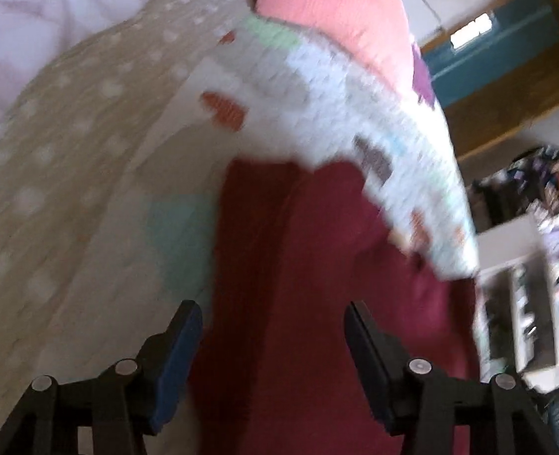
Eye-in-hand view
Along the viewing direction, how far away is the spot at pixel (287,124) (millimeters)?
276 millimeters

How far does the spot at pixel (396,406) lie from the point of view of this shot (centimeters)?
6.4 centimeters

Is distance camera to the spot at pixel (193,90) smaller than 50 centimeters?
Yep

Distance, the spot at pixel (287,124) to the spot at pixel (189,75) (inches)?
4.0 inches

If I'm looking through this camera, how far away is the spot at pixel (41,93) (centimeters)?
13.0 centimeters

